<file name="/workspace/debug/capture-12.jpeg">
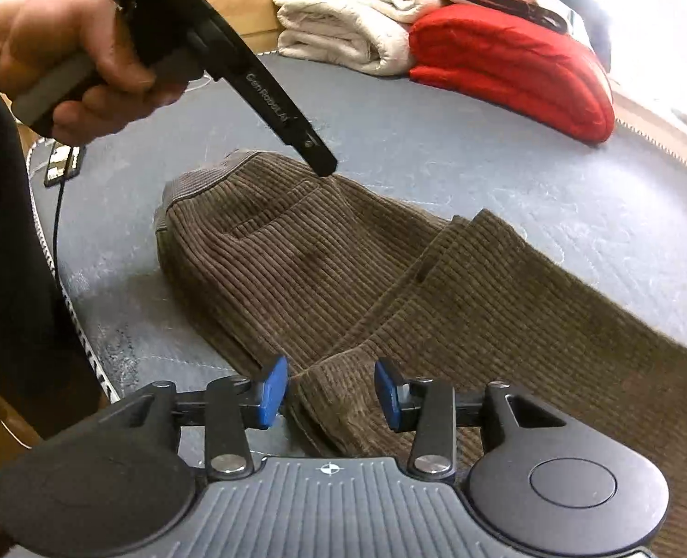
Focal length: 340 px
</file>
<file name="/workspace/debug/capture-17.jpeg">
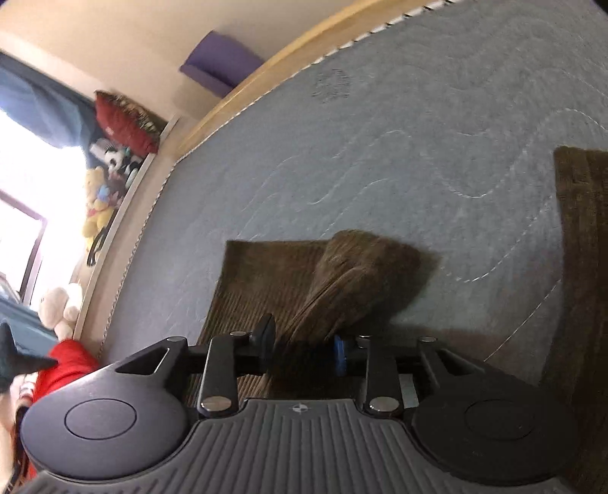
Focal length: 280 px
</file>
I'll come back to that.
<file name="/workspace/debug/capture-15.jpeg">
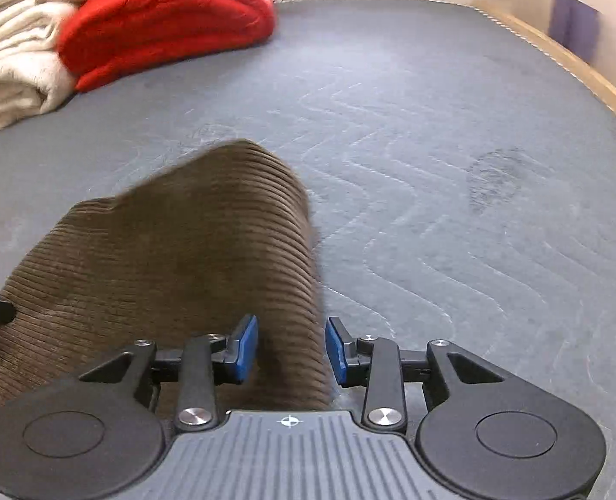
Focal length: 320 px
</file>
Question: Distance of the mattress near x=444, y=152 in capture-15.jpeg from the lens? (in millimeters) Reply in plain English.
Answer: Looks like 394 mm.

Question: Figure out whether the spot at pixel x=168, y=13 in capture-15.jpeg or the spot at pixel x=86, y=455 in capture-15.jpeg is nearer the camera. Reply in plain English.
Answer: It's the spot at pixel x=86, y=455 in capture-15.jpeg.

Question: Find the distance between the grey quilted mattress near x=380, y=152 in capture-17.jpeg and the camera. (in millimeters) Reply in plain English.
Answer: Around 224 mm.

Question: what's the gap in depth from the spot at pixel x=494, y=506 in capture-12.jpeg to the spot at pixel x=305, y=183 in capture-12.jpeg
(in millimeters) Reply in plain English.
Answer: The spot at pixel x=305, y=183 in capture-12.jpeg is 277 mm farther back.

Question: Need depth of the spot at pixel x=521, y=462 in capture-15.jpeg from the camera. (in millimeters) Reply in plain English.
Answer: I'd say 39 mm.

